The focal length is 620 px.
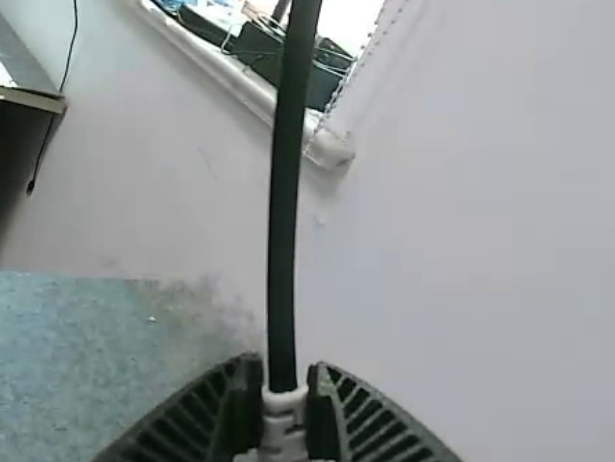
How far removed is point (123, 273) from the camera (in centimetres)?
100.9

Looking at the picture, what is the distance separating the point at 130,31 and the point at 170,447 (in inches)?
43.40

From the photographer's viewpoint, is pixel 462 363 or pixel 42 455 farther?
pixel 462 363

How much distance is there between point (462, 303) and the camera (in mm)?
560

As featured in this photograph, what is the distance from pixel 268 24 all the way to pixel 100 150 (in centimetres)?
42.2

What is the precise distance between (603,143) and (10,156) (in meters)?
1.316

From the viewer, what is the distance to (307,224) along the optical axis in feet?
2.360

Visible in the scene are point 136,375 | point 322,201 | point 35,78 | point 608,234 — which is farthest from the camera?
point 35,78

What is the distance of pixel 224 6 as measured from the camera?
0.950 meters

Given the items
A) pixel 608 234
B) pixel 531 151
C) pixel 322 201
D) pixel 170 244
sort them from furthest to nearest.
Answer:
pixel 170 244, pixel 322 201, pixel 531 151, pixel 608 234

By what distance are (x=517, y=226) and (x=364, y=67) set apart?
9.98 inches

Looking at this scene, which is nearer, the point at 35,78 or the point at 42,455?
the point at 42,455

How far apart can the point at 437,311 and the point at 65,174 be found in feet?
2.949

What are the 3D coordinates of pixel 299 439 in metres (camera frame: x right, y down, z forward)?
(-0.002, 0.041, 0.123)

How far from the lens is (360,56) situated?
0.675 metres

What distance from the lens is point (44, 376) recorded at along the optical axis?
56.7 cm

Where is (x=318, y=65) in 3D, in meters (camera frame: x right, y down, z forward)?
(0.014, -0.205, 0.779)

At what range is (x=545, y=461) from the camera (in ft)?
1.599

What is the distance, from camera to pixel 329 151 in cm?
67.1

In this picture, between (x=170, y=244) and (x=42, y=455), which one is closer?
(x=42, y=455)

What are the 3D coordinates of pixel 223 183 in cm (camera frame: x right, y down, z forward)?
(-11.3, -6.4, 84.1)

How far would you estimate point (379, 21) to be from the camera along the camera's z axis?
671 millimetres

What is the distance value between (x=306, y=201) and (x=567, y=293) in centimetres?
32.6
